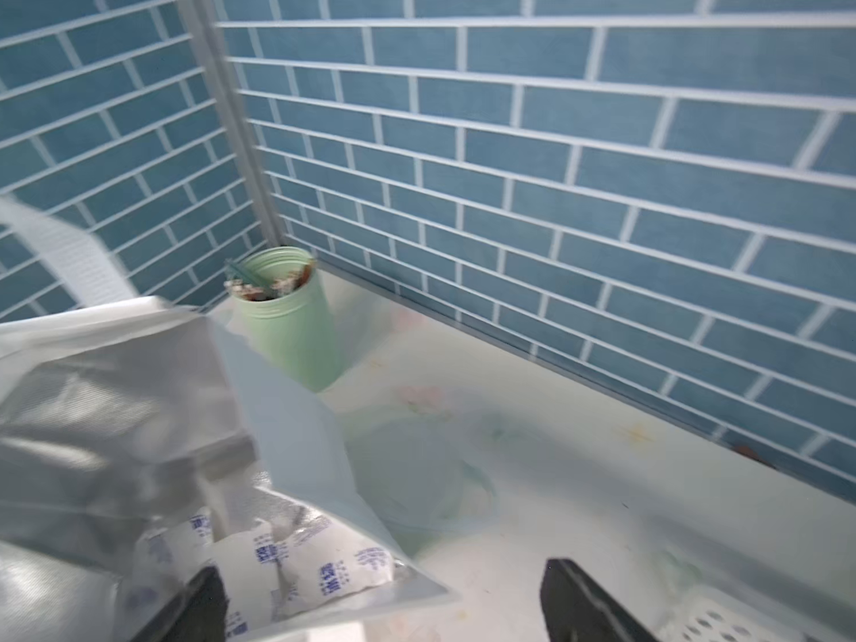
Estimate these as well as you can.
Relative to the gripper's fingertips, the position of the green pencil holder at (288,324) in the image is higher.
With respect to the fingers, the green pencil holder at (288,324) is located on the left.
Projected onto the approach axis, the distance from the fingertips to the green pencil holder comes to 37 centimetres.
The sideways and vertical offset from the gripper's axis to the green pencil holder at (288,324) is 11 centimetres left and 9 centimetres down.
